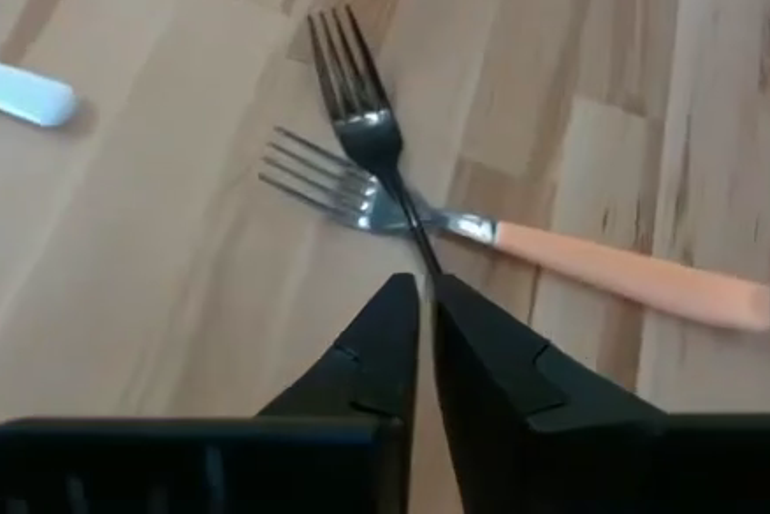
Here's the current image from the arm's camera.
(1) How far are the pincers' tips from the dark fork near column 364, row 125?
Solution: around 13.8 centimeters
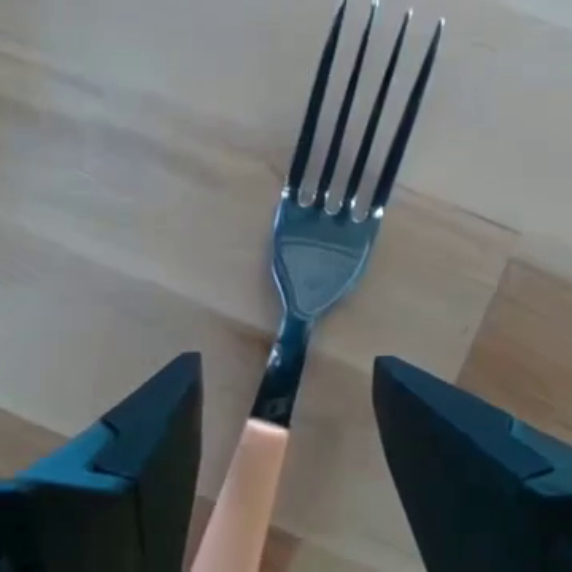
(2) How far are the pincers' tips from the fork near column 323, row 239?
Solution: around 3.3 centimeters
